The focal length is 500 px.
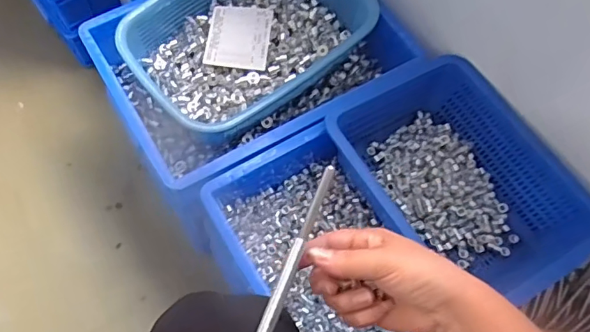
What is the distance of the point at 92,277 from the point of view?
85.9 centimetres

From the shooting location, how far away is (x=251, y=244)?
2.162 feet

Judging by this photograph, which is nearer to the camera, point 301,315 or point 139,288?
point 301,315

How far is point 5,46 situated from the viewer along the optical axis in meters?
1.073

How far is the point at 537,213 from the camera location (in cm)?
70.3

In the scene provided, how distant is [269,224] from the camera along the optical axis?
682 millimetres

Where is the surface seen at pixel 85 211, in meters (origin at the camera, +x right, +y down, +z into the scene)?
(-0.399, 0.086, 0.912)

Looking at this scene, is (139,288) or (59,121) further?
(59,121)

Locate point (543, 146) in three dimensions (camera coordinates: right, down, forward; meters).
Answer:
(0.306, -0.022, 0.675)

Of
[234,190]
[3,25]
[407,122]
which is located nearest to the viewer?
[234,190]

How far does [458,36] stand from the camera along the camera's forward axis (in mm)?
775

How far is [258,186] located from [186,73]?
200mm

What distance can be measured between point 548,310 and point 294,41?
53.5cm

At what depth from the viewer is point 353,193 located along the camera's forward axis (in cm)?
71.6

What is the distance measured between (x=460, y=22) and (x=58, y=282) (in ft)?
2.531

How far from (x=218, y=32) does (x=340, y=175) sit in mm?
276

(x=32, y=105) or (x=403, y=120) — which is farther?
(x=32, y=105)

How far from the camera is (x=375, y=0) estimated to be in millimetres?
757

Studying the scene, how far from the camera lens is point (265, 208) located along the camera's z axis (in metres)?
0.694

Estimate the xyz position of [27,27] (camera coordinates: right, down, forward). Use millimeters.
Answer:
(-606, -311, 1096)

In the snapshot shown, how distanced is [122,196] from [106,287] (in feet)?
0.585

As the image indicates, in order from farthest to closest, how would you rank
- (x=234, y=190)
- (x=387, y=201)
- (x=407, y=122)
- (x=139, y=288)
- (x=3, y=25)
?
(x=3, y=25), (x=139, y=288), (x=407, y=122), (x=234, y=190), (x=387, y=201)

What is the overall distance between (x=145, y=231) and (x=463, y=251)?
55.0cm
